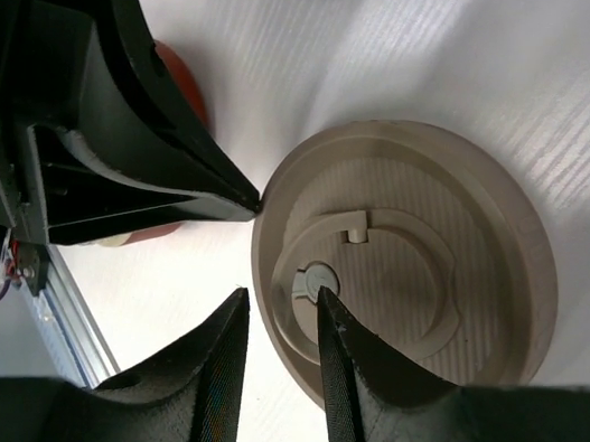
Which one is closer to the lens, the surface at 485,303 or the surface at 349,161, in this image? Should be the surface at 485,303.
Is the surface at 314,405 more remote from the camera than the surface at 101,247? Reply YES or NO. NO
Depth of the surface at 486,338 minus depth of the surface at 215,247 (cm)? Depth difference is -11.7 centimeters.
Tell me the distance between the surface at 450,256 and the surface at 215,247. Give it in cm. 14.5 centimeters
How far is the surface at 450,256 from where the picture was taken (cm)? About 13.1 centimeters from the camera.
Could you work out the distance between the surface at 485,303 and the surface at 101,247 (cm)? They're about 31.8 centimeters apart.
